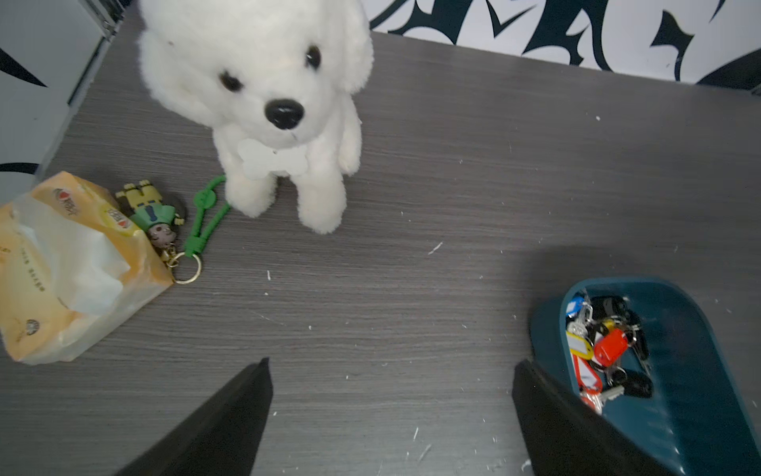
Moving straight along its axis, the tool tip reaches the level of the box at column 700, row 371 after 112 mm.
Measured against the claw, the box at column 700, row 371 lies right.
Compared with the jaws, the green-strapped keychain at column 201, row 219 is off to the left.
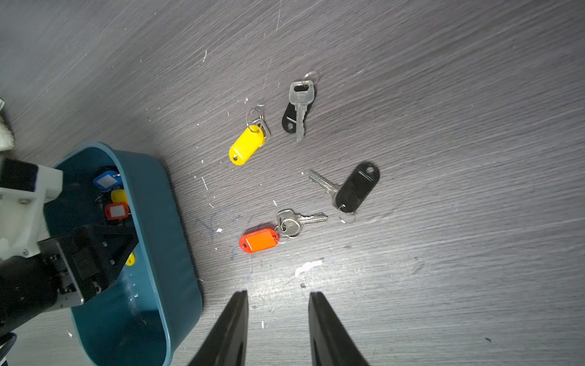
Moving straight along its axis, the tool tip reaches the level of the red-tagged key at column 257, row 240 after 116 mm.
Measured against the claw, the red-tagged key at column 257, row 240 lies left.
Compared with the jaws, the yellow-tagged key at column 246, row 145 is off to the left.
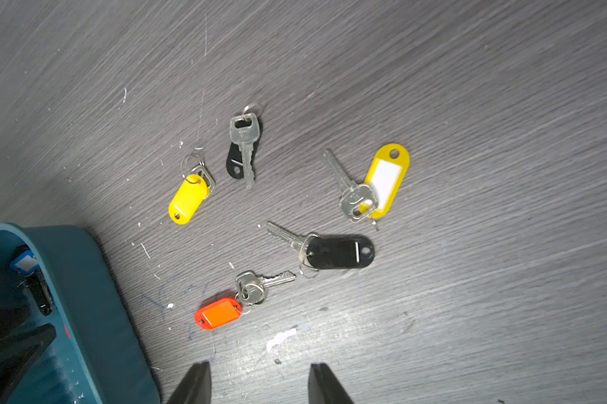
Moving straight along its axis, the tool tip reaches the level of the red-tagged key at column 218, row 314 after 121 mm.
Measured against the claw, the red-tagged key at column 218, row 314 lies left.
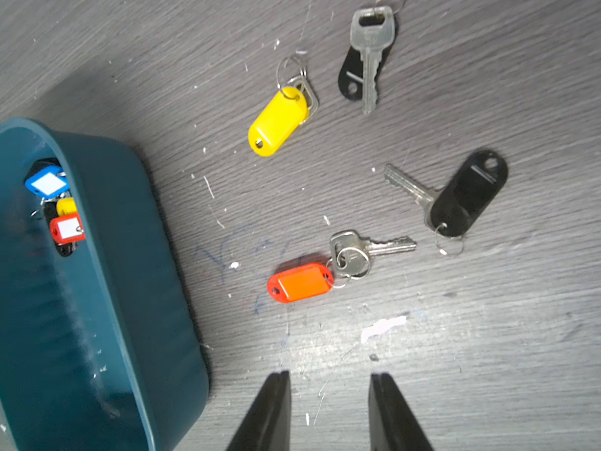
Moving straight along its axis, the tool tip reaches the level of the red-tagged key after 111 mm.
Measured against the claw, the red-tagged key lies left.
